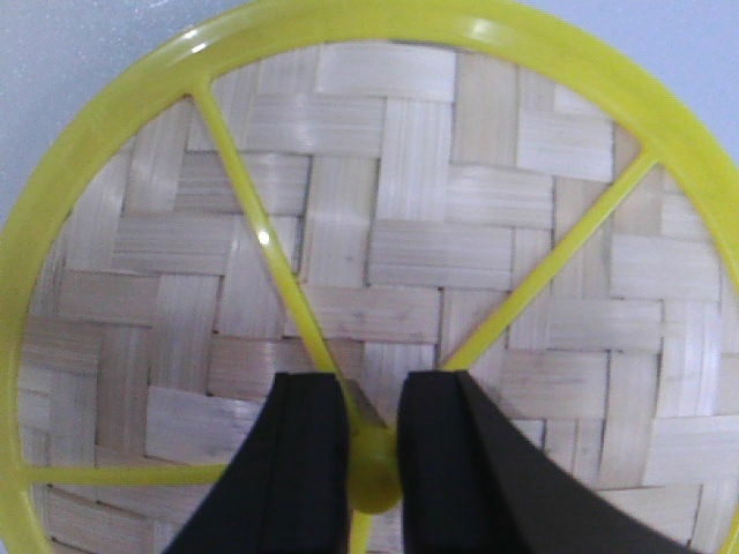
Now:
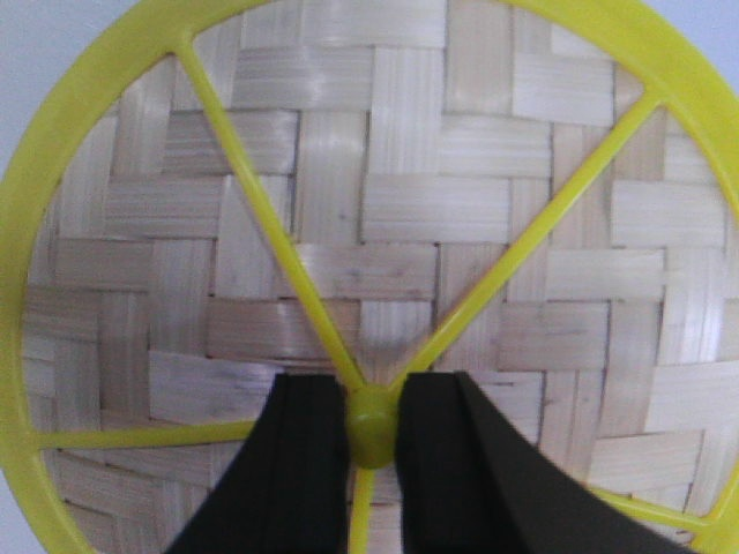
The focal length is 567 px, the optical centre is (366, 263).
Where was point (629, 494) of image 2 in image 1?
out of view
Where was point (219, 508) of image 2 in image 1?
on the gripper
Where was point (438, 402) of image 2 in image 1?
on the gripper
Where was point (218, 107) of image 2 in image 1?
moved
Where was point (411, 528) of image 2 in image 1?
on the gripper
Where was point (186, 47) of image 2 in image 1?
moved
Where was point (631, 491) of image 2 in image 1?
out of view
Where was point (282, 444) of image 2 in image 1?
on the gripper
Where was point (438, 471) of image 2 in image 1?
on the gripper
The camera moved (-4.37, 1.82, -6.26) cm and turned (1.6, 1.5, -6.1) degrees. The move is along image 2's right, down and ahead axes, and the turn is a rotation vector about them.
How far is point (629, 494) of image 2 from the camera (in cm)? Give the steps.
In image 1: out of view, so can't triangulate
Estimated depth ≈ 13.3 cm
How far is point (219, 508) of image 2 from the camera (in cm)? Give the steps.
In image 1: it moves with the camera, so can't triangulate
Estimated depth ≈ 7.7 cm
